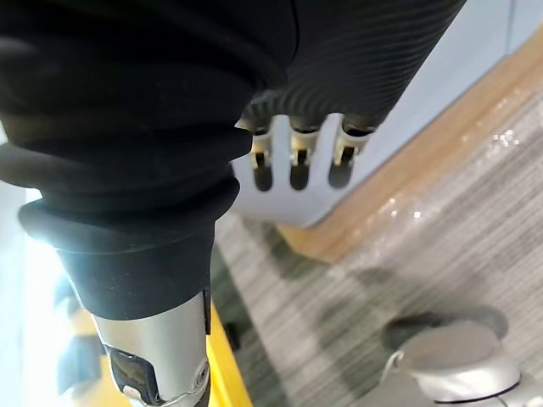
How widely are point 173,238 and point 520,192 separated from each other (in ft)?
1.88

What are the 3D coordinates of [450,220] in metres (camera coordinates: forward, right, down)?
(0.461, 0.333, 0.010)

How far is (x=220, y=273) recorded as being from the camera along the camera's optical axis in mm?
704

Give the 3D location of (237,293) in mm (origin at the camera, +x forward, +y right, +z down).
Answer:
(659, -69, 202)

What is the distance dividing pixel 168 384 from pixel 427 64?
32.2 cm

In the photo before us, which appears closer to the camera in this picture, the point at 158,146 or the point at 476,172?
the point at 158,146

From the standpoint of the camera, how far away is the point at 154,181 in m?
0.05

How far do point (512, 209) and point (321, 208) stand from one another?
317 mm

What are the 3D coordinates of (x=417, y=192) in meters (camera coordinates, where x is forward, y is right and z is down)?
(0.501, 0.295, -0.045)

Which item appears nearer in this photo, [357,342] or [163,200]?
[163,200]

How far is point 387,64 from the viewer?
6.9 centimetres

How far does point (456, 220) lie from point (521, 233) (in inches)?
3.49

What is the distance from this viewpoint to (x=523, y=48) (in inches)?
13.05

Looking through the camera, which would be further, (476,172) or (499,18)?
(476,172)

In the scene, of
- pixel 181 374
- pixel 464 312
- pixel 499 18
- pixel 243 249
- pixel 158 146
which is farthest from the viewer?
pixel 243 249

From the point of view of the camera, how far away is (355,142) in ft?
0.42

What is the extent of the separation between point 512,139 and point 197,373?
606mm

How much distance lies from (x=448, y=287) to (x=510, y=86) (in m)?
0.34

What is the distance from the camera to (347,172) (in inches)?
6.65

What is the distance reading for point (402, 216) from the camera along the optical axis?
0.50 metres

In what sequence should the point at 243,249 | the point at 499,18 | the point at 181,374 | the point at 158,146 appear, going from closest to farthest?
the point at 158,146
the point at 181,374
the point at 499,18
the point at 243,249

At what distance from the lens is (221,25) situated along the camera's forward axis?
4.1cm

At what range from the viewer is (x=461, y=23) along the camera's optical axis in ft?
0.74
